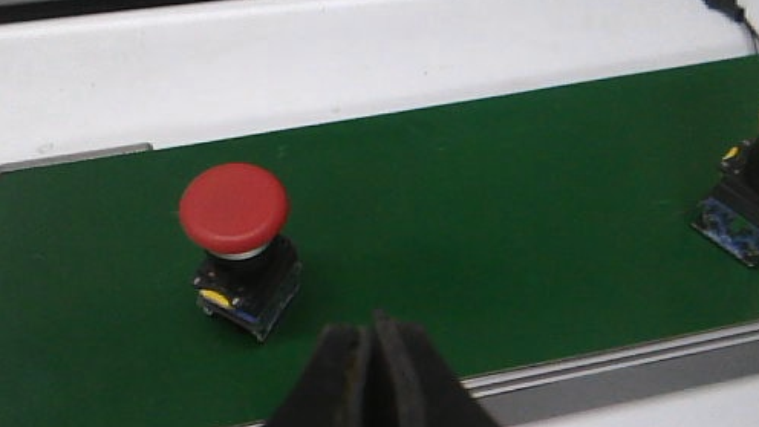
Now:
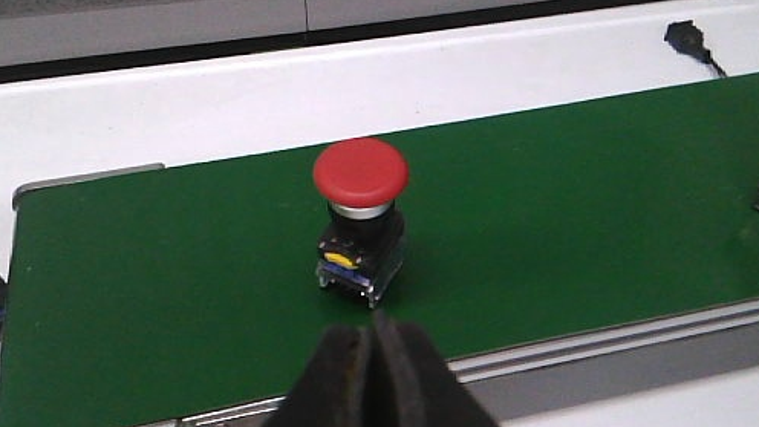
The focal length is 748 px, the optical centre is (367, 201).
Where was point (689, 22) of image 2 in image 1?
out of view
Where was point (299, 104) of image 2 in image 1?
[298, 60]
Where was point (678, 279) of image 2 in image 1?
[708, 292]
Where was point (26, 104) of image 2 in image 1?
[0, 53]
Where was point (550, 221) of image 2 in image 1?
[571, 221]
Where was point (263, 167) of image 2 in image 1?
[260, 150]
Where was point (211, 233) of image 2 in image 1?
hidden
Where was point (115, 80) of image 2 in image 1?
[97, 26]
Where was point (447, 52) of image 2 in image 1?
[460, 1]
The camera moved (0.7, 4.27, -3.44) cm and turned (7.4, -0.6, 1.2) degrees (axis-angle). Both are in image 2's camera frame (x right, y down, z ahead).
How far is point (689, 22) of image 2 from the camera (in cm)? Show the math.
Match in image 1: out of view, so can't triangulate
Depth by eye ≈ 58.8 cm
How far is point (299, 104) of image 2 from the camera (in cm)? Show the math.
Match in image 1: (298, 60)
Lens distortion: small
Without the rotation = (298, 60) rotated by (-7.4, 0.6, -1.2) degrees = (305, 160)
Disparity in y = 160 − 104 = 56 px
Pixels from centre = 160 − 201 = -41 px
Depth = (focal length × move down − pixels from centre × move ahead) / disparity = (748 × 4.27 − (-41) × (-3.44)) / 56 = (3193.96 − 141.04) / 56 = 3052.92 / 56 = 54.5 cm
